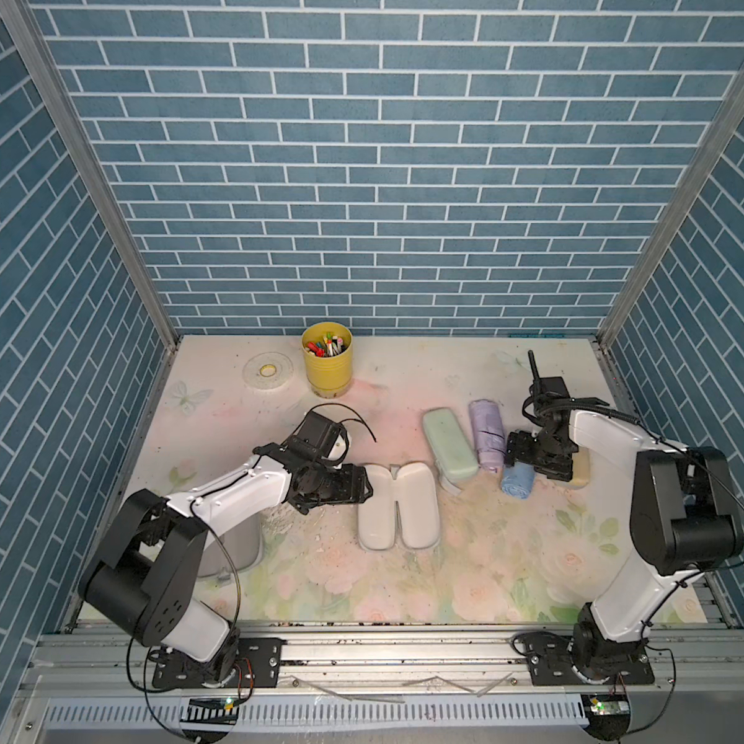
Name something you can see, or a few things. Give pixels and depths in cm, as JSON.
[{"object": "yellow pen cup", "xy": [328, 345], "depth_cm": 101.5}, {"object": "aluminium front rail", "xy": [325, 662], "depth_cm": 76.6}, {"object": "clear tape roll", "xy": [269, 370], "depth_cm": 115.8}]
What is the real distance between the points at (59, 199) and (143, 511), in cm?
67.9
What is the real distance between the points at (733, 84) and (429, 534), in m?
0.976
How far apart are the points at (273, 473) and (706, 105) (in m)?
0.996
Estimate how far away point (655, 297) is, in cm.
107.4
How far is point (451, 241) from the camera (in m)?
1.040
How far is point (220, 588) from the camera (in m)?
0.822
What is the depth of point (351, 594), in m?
0.824
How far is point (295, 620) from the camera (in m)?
0.808
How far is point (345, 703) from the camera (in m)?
0.721
